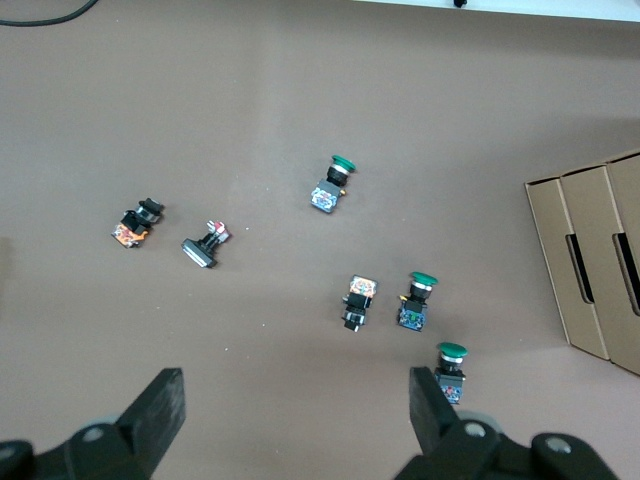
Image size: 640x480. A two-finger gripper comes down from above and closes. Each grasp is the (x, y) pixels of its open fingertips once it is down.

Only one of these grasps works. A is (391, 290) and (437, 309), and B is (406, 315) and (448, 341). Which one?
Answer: A

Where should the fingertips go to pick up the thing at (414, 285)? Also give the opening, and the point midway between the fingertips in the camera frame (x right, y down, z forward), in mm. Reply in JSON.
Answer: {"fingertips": [[395, 294], [431, 305]], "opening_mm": 54, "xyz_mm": [131, 84, 555]}

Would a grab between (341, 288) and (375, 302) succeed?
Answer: Yes

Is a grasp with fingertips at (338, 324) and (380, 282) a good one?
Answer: Yes

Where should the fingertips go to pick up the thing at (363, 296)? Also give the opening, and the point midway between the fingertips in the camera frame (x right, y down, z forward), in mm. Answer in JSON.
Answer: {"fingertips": [[346, 331], [368, 273]], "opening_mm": 89, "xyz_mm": [50, 88, 560]}

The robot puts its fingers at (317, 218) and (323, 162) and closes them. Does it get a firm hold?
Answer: Yes

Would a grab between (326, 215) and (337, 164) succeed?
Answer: No

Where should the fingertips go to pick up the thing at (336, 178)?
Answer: [[316, 176], [351, 196]]

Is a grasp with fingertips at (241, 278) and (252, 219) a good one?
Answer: No

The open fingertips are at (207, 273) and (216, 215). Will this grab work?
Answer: Yes

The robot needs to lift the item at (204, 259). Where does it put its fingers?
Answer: [[192, 232], [221, 264]]

